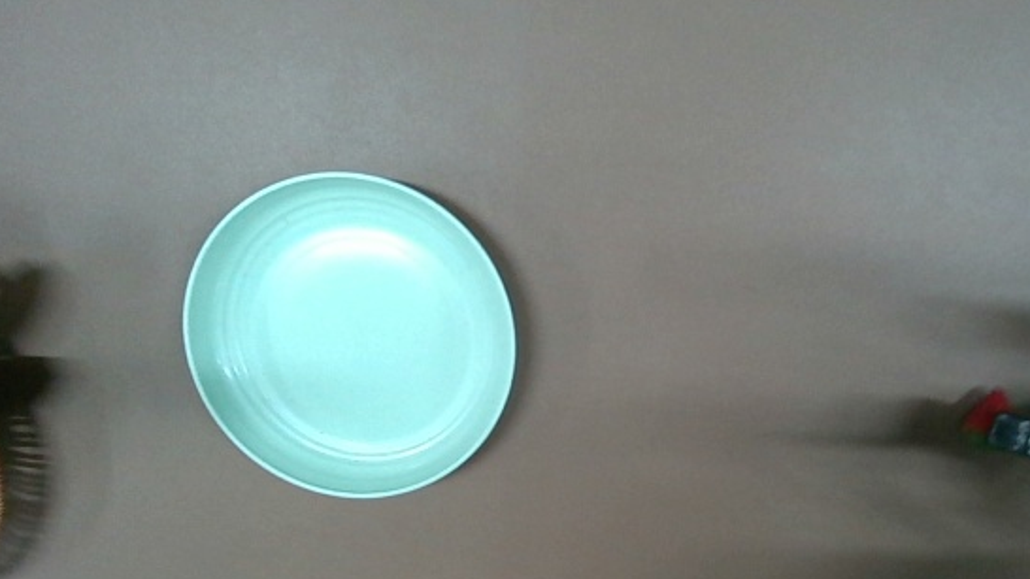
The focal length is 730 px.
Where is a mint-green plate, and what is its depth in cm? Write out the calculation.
Pixel: (349, 327)
Endpoints: (183, 335), (514, 335)
Size in the image = 514 - 183 = 331 px
True size ≈ 19.8 cm
Distance from the camera = focal length × true size / size in the image = 730 × 19.8 / 331 = 43.7 cm
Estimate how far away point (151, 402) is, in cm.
47.1
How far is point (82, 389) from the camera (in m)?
0.47
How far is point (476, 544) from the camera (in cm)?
49.7
